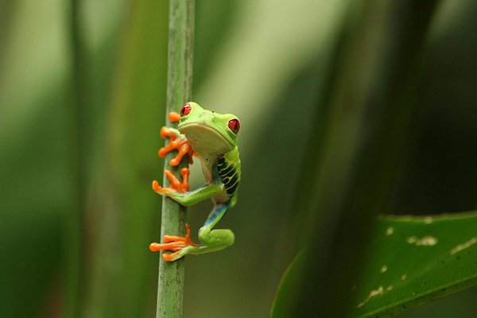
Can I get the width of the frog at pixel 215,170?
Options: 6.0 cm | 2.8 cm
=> 2.8 cm
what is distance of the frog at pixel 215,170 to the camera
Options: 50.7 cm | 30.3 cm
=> 30.3 cm
